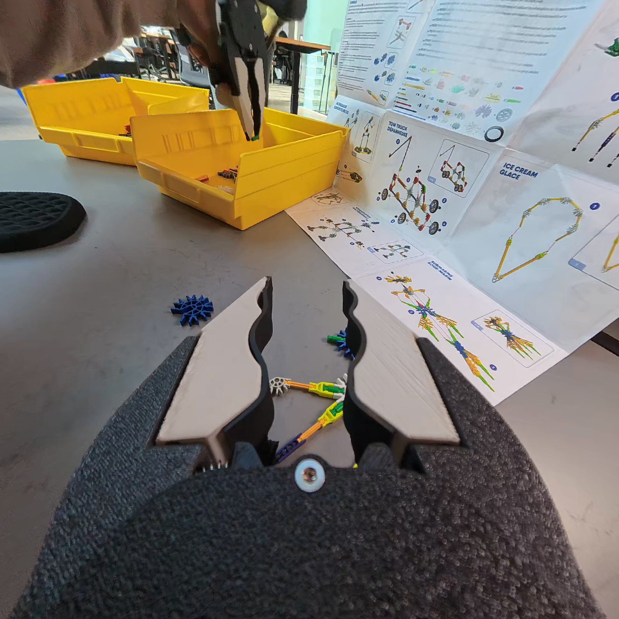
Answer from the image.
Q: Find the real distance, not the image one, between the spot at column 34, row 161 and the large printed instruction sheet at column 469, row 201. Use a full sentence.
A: Measured in 3D, the distance from the spot at column 34, row 161 to the large printed instruction sheet at column 469, row 201 is 73.1 cm.
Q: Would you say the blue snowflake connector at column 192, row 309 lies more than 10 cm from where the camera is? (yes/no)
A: Yes.
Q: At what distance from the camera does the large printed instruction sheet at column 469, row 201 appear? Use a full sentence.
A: The large printed instruction sheet at column 469, row 201 appears at a camera distance of 33.3 cm.
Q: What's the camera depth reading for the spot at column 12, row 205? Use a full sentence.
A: In camera coordinates, the spot at column 12, row 205 has a depth of 32.0 cm.
